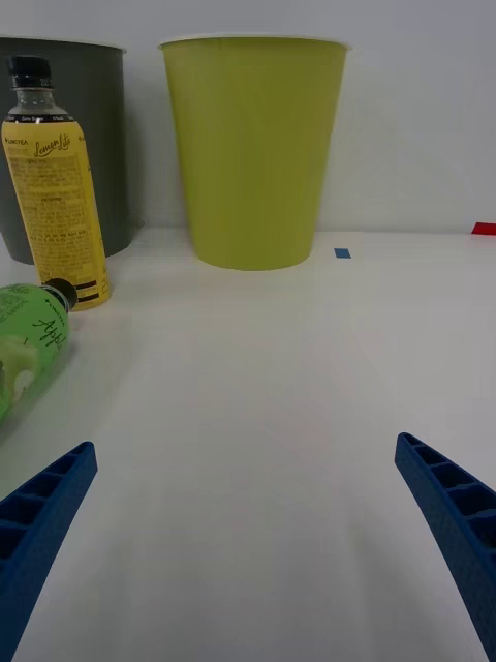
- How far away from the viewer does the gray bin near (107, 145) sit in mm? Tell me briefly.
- About 465 millimeters from the camera.
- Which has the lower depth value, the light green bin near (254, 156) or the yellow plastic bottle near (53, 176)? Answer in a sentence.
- That's the yellow plastic bottle.
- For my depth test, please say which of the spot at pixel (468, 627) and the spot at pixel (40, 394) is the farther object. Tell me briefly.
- Probably the spot at pixel (40, 394).
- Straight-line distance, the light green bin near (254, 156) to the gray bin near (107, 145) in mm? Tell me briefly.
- Best guess: 181 millimeters.
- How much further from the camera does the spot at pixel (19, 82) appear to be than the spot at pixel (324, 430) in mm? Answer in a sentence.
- The gap is 48 millimeters.
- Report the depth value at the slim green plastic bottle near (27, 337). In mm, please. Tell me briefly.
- 260 millimeters from the camera.
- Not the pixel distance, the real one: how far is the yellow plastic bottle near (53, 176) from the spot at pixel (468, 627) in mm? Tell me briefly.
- Approximately 387 millimeters.
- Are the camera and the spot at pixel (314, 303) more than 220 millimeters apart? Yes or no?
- yes
